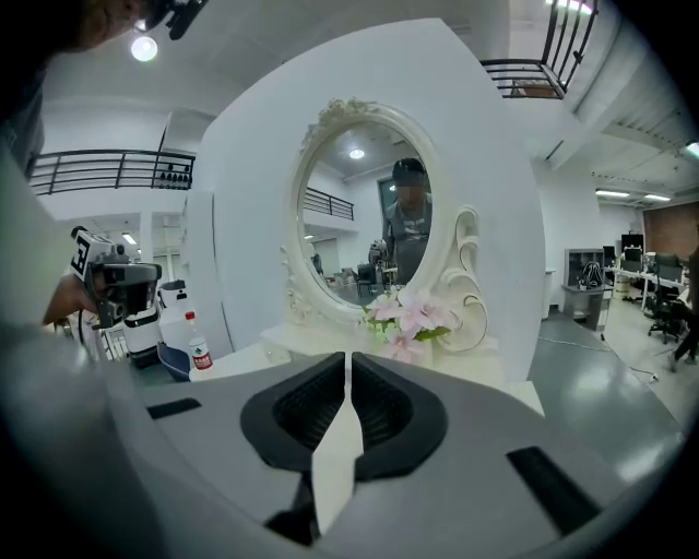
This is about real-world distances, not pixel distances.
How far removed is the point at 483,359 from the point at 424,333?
0.200 meters

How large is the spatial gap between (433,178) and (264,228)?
70.2 cm

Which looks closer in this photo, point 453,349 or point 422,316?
point 422,316

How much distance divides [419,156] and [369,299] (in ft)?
1.353

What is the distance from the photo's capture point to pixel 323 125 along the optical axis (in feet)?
1.352

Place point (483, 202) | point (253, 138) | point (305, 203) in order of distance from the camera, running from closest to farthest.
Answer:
point (483, 202), point (305, 203), point (253, 138)

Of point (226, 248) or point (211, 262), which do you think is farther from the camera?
point (211, 262)

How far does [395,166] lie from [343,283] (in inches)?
15.22

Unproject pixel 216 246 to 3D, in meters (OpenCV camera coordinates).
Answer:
(-1.227, -0.280, 1.267)

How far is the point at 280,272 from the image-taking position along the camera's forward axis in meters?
0.672

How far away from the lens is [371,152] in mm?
418

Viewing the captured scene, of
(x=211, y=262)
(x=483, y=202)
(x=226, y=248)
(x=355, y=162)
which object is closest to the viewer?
(x=483, y=202)

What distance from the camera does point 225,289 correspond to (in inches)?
48.50

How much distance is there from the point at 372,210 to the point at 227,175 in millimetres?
1314

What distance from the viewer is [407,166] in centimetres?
36.1

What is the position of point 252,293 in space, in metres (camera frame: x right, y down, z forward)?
(-0.568, 0.097, 0.881)

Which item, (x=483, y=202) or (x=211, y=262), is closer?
(x=483, y=202)

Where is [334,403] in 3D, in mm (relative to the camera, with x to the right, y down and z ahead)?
(-10, 80, 89)

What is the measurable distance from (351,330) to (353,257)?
0.754ft

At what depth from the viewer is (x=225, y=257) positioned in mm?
1133

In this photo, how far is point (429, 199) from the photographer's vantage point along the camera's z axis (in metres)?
0.339

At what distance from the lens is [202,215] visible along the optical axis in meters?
1.181

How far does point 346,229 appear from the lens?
534mm
